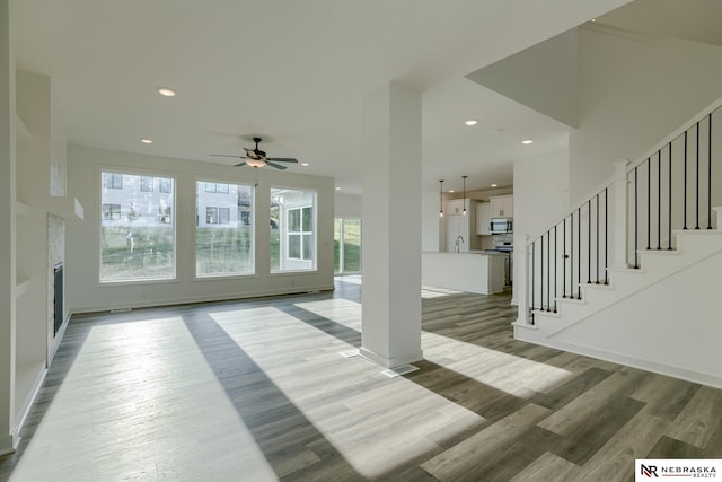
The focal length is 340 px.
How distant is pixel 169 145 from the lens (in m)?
5.64

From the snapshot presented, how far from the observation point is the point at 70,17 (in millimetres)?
2420

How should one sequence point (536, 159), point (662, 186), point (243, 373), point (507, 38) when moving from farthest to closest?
point (536, 159) > point (662, 186) > point (243, 373) > point (507, 38)

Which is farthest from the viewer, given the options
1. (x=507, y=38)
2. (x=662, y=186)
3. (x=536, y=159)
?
(x=536, y=159)

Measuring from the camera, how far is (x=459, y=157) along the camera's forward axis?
6383mm

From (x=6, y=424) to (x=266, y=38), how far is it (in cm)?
308

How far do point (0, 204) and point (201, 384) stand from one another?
73.9 inches

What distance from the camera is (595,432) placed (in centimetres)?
217

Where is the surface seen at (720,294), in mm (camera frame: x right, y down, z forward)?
(3036, 448, 2863)

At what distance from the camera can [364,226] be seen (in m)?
3.56

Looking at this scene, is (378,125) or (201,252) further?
(201,252)

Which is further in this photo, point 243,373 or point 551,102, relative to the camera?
point 551,102

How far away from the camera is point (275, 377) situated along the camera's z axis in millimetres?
3064

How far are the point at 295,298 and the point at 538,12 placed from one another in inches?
242

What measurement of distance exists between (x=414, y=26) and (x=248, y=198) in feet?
19.1

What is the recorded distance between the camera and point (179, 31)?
8.47ft

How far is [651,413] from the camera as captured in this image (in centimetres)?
241

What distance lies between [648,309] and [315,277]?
648cm

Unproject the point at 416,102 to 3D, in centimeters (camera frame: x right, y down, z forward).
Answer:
(57, -143, 348)

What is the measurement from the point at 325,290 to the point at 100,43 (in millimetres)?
6390

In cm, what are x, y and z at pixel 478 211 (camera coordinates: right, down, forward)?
(376, -94, 1082)

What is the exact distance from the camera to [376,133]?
342 cm

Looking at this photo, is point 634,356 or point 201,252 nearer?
point 634,356
